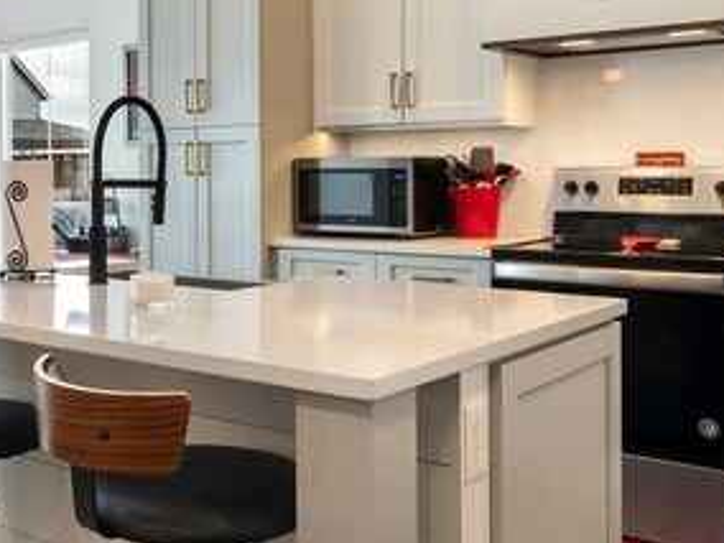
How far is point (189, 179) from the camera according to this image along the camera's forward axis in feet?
14.1

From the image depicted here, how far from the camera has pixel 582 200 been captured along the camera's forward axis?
4008mm

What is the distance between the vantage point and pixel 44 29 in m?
5.88

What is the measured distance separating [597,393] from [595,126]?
6.78 feet

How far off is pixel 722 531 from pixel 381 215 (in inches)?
60.9

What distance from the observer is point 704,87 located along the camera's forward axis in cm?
384

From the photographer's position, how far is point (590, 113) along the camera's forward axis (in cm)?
407

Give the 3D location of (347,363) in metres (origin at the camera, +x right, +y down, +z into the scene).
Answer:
(-0.02, 0.13, 1.50)

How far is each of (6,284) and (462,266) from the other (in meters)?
1.81

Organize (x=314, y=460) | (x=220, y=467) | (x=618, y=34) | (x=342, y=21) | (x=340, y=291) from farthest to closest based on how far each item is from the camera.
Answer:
(x=342, y=21)
(x=618, y=34)
(x=340, y=291)
(x=220, y=467)
(x=314, y=460)

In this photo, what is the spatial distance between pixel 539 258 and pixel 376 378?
220cm

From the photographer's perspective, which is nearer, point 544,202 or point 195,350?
point 195,350

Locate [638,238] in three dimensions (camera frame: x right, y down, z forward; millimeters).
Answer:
(936, -122, 3828)

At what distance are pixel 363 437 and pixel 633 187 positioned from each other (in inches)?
105

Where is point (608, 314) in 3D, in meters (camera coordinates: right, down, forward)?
(0.47, 0.08, 2.15)

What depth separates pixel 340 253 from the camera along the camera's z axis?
3999mm

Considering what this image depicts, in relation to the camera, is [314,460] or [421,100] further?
[421,100]

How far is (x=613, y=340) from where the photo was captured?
7.38 ft

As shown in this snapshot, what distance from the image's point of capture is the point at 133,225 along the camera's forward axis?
220 inches

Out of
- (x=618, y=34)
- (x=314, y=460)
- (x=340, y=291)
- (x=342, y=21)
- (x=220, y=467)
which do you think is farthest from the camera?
(x=342, y=21)

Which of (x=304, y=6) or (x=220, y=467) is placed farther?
(x=304, y=6)

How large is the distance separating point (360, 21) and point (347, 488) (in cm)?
302

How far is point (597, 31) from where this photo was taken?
360 centimetres
